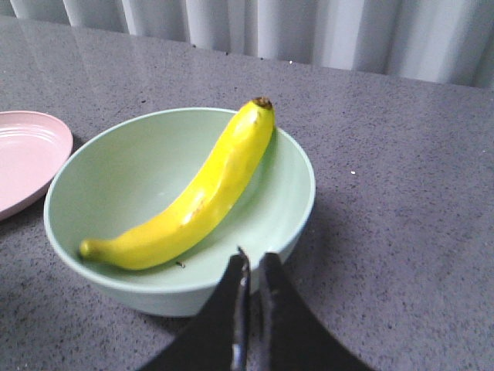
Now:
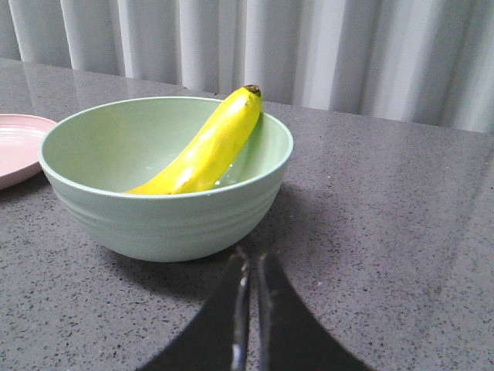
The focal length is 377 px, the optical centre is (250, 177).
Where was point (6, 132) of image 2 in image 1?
[13, 130]
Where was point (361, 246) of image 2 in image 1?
[387, 268]
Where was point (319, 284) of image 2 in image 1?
[343, 321]
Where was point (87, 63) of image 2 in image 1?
[85, 16]
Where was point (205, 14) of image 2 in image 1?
out of view
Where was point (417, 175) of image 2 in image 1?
[450, 164]
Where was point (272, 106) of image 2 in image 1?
[289, 68]
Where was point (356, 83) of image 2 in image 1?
[384, 39]
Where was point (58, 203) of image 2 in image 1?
hidden
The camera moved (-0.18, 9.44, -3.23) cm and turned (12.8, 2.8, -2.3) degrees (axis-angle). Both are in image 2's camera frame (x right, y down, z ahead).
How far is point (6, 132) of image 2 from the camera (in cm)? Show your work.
In image 1: (13, 130)
Lens distortion: small
Without the rotation = (13, 130) rotated by (-12.8, -2.8, 2.3) degrees = (-12, 204)
Disparity in y = 204 − 132 = 72 px
Pixels from centre = 204 − 177 = 27 px
Depth = (focal length × move down − pixels from centre × move ahead) ÷ disparity = (377 × 9.44 − 27 × (-3.23)) ÷ 72 = (3558.88 − (-87.21)) ÷ 72 = 3646.09 ÷ 72 = 50.6 cm
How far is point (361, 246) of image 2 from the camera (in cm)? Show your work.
In image 1: (387, 268)
Lens distortion: small
Without the rotation = (387, 268) rotated by (-12.8, -2.8, 2.3) degrees = (371, 367)
Disparity in y = 367 − 246 = 121 px
Pixels from centre = 367 − 177 = 190 px
Depth = (focal length × move down − pixels from centre × move ahead) ÷ disparity = (377 × 9.44 − 190 × (-3.23)) ÷ 121 = (3558.88 − (-613.7)) ÷ 121 = 4172.58 ÷ 121 = 34.5 cm
